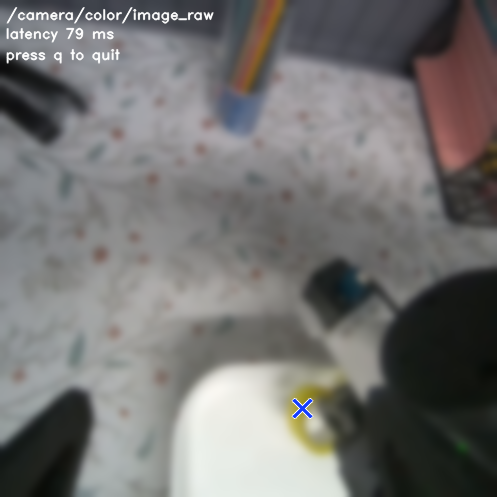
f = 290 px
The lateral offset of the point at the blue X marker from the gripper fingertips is 0.07 m right.
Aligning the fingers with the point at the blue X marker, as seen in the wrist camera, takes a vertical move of 0.14 m down.
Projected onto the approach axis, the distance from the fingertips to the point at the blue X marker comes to 0.09 m.
